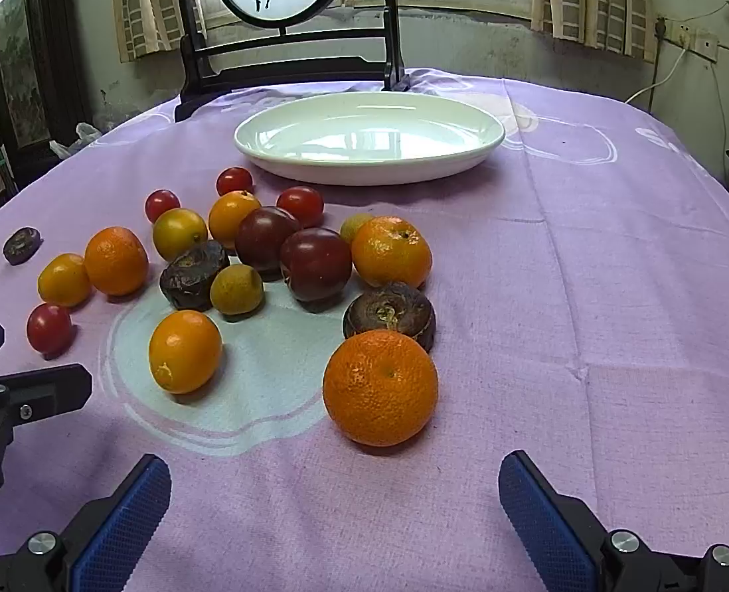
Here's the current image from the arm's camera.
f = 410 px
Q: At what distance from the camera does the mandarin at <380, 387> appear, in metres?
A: Around 0.139 metres.
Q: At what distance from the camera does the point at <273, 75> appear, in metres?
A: Around 0.585 metres.
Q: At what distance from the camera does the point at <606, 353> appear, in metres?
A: Around 0.181 metres.
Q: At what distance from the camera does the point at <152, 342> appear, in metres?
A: Around 0.165 metres.
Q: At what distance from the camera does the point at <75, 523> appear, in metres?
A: Around 0.062 metres.
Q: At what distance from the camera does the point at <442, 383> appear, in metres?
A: Around 0.175 metres.
